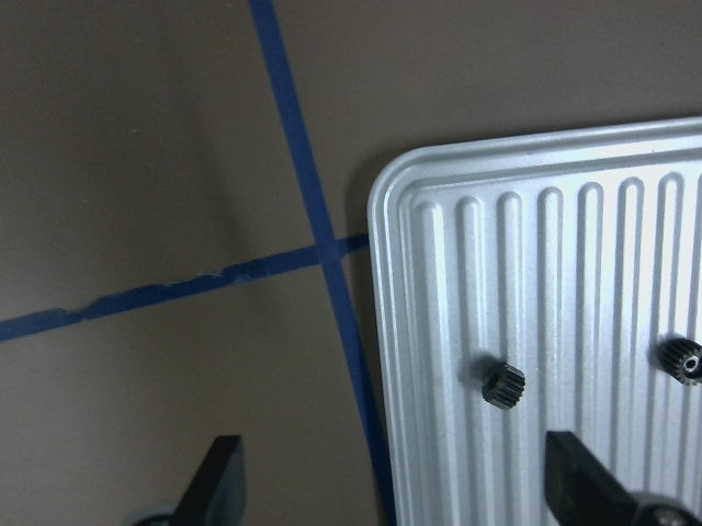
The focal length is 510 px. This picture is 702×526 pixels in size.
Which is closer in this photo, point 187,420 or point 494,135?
point 494,135

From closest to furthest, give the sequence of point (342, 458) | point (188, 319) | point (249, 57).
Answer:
point (249, 57)
point (188, 319)
point (342, 458)

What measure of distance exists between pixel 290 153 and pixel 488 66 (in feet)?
0.328

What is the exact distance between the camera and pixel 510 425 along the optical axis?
11.06 inches

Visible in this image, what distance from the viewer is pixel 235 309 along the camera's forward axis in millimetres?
255

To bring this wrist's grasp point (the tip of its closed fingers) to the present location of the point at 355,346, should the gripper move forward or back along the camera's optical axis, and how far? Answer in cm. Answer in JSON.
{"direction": "forward", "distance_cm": 10.5}

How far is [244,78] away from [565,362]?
0.710ft

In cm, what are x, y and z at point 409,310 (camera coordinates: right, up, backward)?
(2.9, -2.4, -25.9)

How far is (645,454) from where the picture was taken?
0.954 ft

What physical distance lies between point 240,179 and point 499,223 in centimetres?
12.7

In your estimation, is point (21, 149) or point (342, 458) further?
point (342, 458)

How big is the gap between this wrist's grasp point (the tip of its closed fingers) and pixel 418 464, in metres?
0.137

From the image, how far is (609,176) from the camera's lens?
248mm

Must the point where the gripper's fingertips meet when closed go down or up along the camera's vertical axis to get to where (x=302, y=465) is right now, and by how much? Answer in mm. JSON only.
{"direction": "down", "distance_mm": 53}

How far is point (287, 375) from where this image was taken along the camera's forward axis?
266 mm

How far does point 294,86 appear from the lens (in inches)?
9.09

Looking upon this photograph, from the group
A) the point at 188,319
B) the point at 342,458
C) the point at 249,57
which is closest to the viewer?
the point at 249,57

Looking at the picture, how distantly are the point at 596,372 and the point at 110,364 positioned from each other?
255mm

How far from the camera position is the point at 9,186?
23.4cm

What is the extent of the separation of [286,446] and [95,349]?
111 millimetres

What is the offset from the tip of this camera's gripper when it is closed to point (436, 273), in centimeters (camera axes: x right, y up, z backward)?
(3.0, 5.2, -9.6)

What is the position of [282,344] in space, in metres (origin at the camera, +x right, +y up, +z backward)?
(-0.036, -0.042, -0.262)

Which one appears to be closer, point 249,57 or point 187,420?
point 249,57

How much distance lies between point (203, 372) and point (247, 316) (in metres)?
0.038

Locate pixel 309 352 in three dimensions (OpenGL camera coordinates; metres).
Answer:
(-0.022, -0.046, -0.264)

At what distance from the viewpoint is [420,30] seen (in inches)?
9.01

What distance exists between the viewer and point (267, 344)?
0.857 feet
